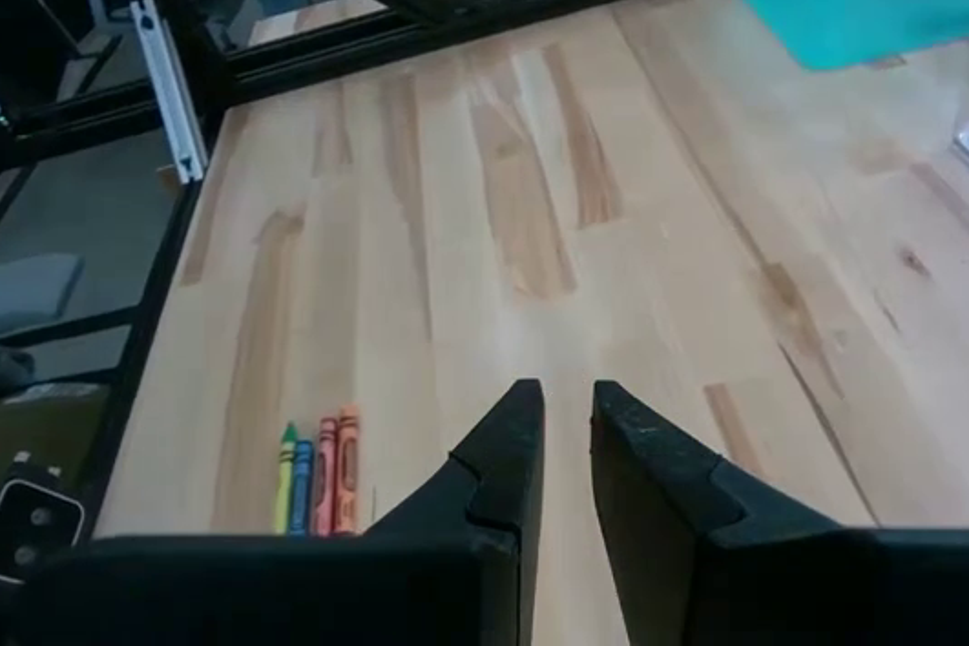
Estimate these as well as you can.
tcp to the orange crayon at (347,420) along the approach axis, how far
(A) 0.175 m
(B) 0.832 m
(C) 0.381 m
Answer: (A)
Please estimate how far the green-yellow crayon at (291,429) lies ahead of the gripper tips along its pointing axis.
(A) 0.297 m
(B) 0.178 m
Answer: (B)
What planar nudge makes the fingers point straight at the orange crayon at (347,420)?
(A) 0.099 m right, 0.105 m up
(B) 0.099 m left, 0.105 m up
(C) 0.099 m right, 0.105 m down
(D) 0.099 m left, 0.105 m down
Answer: (D)
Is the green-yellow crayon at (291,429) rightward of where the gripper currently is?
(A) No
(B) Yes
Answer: (A)
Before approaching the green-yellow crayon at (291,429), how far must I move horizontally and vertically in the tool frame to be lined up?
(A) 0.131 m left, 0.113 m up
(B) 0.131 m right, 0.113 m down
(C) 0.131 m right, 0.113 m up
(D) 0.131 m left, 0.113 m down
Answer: (D)
